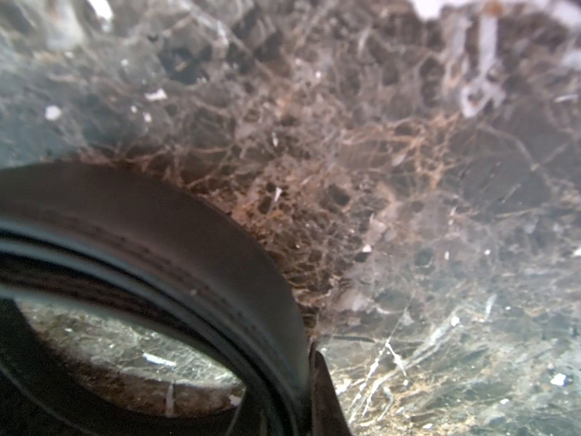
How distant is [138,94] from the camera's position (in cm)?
6.3

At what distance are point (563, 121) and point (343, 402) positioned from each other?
0.422 ft

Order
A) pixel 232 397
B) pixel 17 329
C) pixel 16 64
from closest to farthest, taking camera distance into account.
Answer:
pixel 16 64, pixel 17 329, pixel 232 397

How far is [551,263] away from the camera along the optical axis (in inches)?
3.42

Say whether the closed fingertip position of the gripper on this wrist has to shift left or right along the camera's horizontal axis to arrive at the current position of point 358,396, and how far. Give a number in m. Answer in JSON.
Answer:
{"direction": "right", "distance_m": 0.034}

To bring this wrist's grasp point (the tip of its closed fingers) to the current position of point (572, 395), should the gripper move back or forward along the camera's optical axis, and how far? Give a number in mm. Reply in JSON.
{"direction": "forward", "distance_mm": 24}

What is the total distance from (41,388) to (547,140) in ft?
0.650

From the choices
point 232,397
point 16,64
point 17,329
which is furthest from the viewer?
point 232,397

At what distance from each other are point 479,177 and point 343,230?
0.137 feet

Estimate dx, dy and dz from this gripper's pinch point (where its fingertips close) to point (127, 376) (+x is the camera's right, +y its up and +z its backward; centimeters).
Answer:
(-7.3, -1.4, -1.4)

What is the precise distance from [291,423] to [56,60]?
0.107 meters

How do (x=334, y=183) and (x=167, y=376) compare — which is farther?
(x=167, y=376)

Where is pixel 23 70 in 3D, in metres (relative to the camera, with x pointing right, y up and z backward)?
(-0.067, 0.034, -0.060)

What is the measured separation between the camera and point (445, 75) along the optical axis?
63 mm

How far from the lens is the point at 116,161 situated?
0.069 m

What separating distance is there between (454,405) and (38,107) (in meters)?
0.195

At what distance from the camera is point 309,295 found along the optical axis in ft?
0.297

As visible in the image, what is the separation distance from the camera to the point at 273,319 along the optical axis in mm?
64

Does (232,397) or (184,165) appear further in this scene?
(232,397)

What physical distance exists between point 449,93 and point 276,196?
5.2cm

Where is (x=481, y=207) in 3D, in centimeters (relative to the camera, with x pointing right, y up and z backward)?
(5.9, 0.3, -7.8)

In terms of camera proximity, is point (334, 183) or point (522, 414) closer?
point (334, 183)

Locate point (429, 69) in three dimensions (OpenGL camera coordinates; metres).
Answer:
(0.034, 0.034, -0.062)

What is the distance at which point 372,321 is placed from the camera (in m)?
0.096

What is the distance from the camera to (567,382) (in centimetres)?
11.4

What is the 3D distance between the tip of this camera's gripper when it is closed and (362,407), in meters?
0.057

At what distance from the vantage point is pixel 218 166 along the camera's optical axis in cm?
7.1
